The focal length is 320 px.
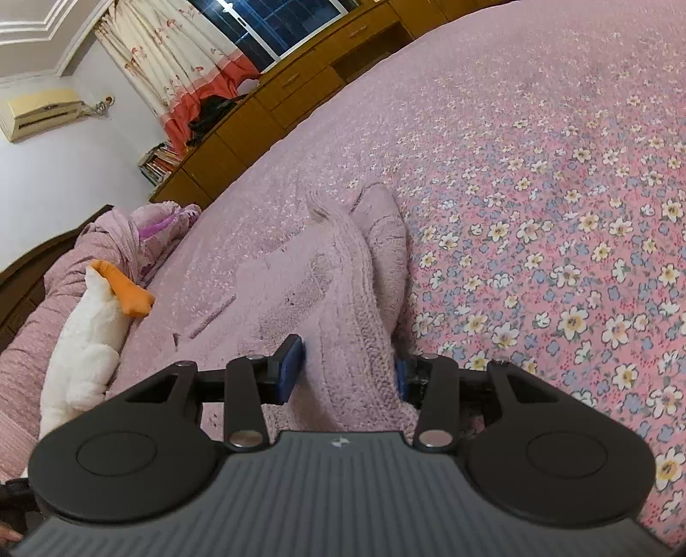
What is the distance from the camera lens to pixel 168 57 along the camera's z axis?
188.8cm

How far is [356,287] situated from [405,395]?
57mm

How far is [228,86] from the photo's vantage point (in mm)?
2179

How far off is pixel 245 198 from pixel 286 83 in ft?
5.428

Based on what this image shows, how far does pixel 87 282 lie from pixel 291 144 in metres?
0.764

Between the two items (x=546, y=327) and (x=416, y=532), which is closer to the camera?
(x=416, y=532)

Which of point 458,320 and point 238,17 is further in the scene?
point 238,17

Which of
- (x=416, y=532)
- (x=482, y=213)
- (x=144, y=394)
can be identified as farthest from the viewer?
(x=482, y=213)

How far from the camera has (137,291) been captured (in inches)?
29.65

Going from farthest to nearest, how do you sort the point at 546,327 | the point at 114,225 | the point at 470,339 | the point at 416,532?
the point at 114,225 → the point at 470,339 → the point at 546,327 → the point at 416,532

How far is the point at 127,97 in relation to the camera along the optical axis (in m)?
2.141

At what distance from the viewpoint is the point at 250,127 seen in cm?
209.0

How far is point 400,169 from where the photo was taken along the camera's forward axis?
0.273 metres

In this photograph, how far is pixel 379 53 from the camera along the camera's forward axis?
2.075 meters

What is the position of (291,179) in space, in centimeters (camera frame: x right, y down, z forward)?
(-9.1, -15.5, 54.2)

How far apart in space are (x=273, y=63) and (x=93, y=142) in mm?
1715

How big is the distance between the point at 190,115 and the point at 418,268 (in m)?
2.586

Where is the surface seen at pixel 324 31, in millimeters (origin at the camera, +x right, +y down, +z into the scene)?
(-142, -1798, 1944)

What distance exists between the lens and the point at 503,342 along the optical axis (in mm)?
109

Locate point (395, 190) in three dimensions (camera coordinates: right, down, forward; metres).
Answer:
(0.042, -0.063, 0.251)

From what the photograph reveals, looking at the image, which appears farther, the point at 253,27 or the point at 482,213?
the point at 253,27

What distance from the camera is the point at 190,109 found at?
207.8cm

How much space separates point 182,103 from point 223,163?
65.6 cm
